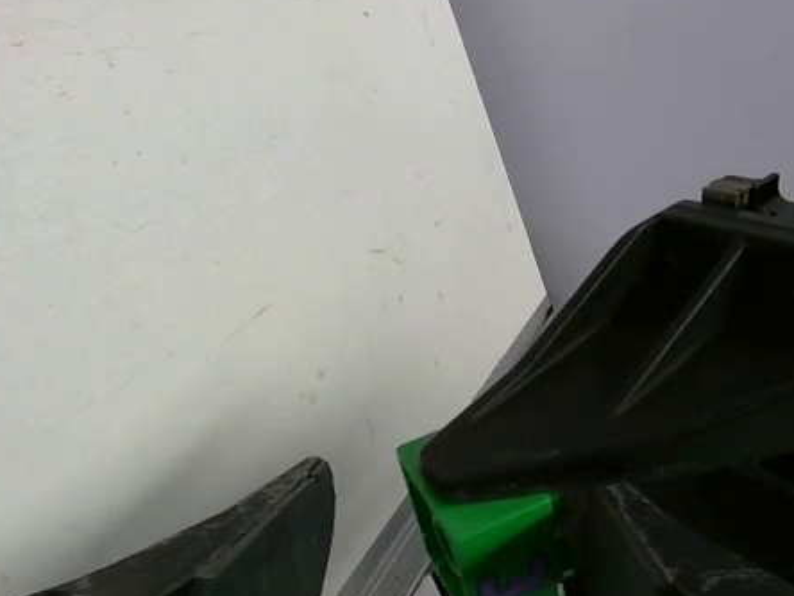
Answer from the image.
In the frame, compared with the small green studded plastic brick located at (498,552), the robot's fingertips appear higher.
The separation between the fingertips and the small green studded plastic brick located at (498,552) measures 2.6 cm.
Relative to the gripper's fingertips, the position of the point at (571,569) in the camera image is lower.
